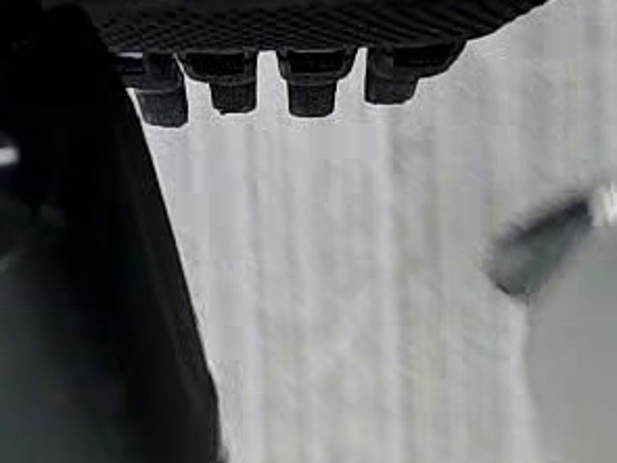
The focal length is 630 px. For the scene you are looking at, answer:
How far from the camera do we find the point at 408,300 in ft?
1.957

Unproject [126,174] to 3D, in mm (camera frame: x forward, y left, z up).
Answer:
(60, 18, 5)

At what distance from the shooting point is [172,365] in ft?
0.213

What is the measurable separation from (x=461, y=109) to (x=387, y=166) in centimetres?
8.0

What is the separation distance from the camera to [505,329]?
1.883 ft

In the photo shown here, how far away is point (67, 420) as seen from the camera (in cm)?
5.4

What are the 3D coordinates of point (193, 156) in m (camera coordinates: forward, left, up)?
(0.652, 0.121, 0.078)

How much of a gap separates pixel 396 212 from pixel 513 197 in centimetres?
10.1

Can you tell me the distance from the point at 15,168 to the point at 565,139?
0.559 m

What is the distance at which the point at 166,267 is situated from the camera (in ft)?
0.221

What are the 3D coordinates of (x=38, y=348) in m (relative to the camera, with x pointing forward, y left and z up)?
(0.050, 0.022, -0.010)

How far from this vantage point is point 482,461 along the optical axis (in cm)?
58.9

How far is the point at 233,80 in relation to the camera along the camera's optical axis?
13.5cm

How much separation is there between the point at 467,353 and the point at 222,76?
505mm

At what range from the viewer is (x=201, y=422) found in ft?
0.243

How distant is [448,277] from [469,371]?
0.088m

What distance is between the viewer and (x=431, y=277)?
0.589 metres

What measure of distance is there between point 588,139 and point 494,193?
0.278 ft
